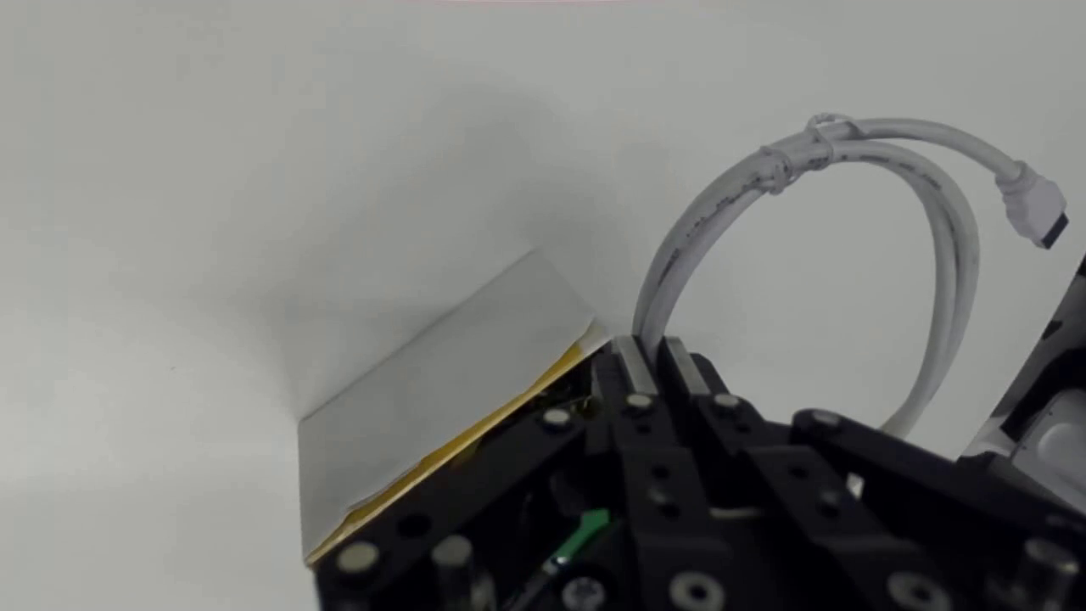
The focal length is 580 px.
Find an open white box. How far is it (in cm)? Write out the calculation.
Position in the image: (450, 360)
Edges: (300, 496), (574, 290)
Apparent span = √((574 − 300)² + (496 − 290)²) = 343 px
Physical span ≈ 17.1 cm
Distance from the camera = focal length × physical span / apparent span = 580 × 17.1 / 343 = 28.9 cm
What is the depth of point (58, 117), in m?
0.235
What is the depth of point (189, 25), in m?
0.236
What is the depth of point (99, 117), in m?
0.239
